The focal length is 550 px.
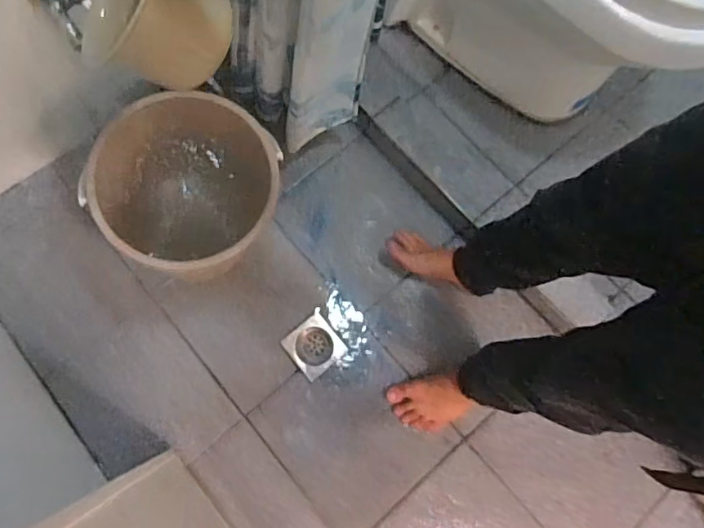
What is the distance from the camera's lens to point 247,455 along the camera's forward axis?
3.285 feet

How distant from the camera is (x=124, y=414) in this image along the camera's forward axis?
95.3 cm

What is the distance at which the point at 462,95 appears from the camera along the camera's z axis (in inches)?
50.01

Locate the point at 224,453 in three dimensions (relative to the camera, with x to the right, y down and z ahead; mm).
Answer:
(-237, 336, 992)

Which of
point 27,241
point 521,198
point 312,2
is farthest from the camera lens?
point 521,198

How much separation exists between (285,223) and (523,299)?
48.1 centimetres

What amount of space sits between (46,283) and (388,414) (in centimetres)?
69.1

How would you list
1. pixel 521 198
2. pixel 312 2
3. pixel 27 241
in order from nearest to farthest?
pixel 312 2 < pixel 27 241 < pixel 521 198

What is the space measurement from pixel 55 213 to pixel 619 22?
41.29 inches

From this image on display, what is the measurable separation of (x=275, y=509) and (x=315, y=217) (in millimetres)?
553

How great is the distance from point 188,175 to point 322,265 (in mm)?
328

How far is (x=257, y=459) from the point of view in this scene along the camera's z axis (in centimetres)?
100.4

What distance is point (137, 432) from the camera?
95.1 centimetres

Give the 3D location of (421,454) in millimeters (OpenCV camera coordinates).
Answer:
(112, 338, 1054)

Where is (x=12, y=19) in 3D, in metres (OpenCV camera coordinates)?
(-0.493, -0.355, 0.708)

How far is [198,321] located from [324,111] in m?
0.47

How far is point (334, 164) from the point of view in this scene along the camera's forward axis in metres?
1.17

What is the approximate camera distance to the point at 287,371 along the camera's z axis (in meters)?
1.06

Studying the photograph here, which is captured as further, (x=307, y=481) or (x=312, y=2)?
(x=307, y=481)

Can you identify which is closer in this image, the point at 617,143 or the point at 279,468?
the point at 279,468

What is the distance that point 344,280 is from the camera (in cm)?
113.3

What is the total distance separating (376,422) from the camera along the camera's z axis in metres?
1.06
